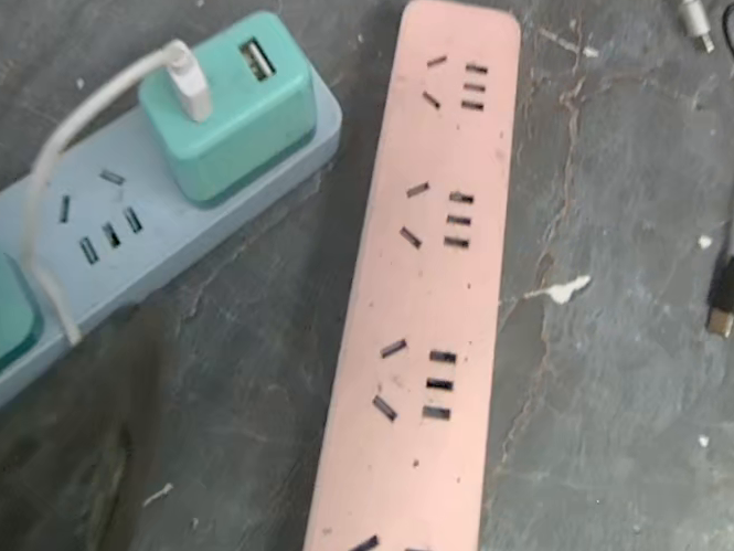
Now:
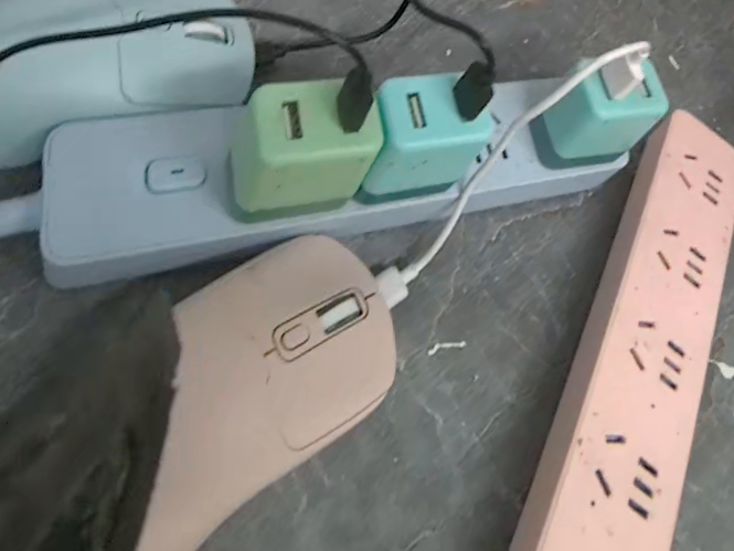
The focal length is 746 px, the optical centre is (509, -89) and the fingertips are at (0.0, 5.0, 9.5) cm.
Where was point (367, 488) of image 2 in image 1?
out of view
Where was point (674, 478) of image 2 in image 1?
[462, 544]
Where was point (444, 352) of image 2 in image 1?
[144, 514]
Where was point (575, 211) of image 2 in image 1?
[311, 204]
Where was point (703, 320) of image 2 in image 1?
[480, 290]
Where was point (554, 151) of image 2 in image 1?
[189, 195]
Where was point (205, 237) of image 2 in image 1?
out of view
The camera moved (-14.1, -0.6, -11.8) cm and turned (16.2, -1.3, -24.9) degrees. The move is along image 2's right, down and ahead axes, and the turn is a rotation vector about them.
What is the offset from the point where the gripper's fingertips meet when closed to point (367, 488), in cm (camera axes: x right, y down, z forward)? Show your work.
Same point in image 1: out of view, so can't triangulate
Estimated depth ≈ 24.6 cm
Right of the camera ≈ -4.7 cm
Down from the camera ≈ 17.8 cm
From the fingertips = (right, down, depth) − fingertips = (-4.7, 17.8, 24.6) − (0.0, 5.0, 9.5) = (-4.7, 12.8, 15.1) cm
Between the fingers? no
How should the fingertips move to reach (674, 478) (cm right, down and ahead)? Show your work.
Same point in image 1: (462, 544)
Lens distortion: small
Corrected for the turn = (462, 544) rotated by (-16.2, 1.3, 24.9) degrees = (55, 904)
Parallax in x = 55 − 674 = -619 px
Pixels from centre = 55 − 509 = -454 px
Depth = (focal length × move right − pixels from centre × move ahead) / parallax = (746 × (-14.1) − (-454) × (-11.8)) / (-619) = (-10518.6 − 5357.2) / (-619) = -15875.8 / (-619) = 25.6 cm
Right of the camera ≈ 5.7 cm
Down from the camera ≈ 18.2 cm
From the fingertips = (right, down, depth) − fingertips = (5.7, 18.2, 25.6) − (0.0, 5.0, 9.5) = (5.7, 13.2, 16.1) cm
Between the fingers? no
